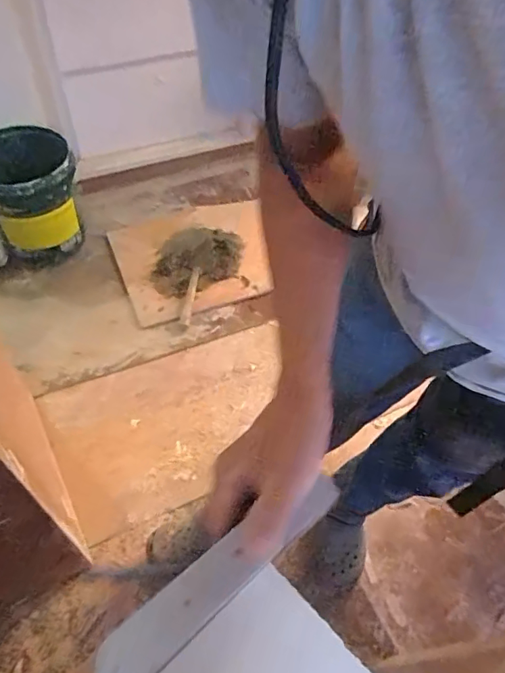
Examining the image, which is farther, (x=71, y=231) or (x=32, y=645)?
(x=71, y=231)

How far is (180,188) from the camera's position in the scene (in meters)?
1.872

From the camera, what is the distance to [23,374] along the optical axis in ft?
4.209

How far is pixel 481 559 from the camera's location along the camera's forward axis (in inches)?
44.72

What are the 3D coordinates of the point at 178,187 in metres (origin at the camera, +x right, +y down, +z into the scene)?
(-0.285, -0.557, 1.876)

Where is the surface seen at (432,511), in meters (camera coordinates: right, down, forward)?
(0.451, 0.443, 1.209)

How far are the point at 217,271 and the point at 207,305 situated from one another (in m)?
0.142

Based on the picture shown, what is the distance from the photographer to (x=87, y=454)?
1.185 meters

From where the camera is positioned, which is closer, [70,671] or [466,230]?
[466,230]

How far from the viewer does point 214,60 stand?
2006mm

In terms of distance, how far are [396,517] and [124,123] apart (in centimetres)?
164.3

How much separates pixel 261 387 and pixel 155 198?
0.893 m

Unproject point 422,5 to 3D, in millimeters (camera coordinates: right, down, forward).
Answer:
(67, -131, 208)

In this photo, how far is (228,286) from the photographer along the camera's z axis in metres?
1.569

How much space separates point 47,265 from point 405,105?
1564mm

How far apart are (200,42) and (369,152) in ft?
6.484

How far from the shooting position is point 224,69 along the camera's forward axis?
6.665ft

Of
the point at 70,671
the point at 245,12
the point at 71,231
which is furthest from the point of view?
the point at 245,12

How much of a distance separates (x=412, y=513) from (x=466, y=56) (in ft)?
3.818

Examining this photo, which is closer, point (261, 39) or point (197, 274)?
point (197, 274)

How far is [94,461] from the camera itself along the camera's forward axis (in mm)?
1176

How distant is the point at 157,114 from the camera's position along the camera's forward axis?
1941 mm

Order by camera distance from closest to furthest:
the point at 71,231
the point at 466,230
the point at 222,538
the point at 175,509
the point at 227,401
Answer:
the point at 466,230 → the point at 222,538 → the point at 175,509 → the point at 227,401 → the point at 71,231
